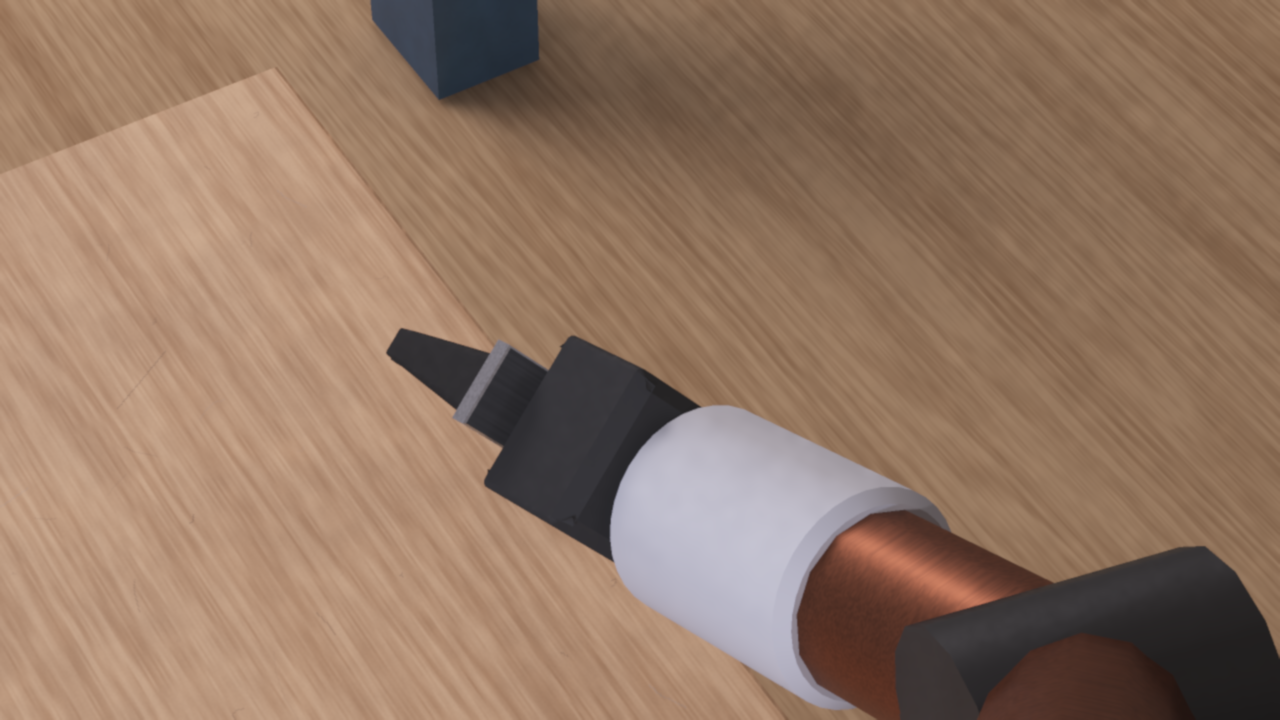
measured distance the spot at (1050, 299) to the spot at (178, 202) (meters):
1.13
measured distance the spot at (1145, 554) to the spot at (1268, 565) (meters):
0.08
measured distance the spot at (642, 389) to the spot at (608, 323) (meters):
1.45
depth reading for the spot at (1050, 299) (meters):
2.14
depth reading for the spot at (1268, 565) (meters):
1.97
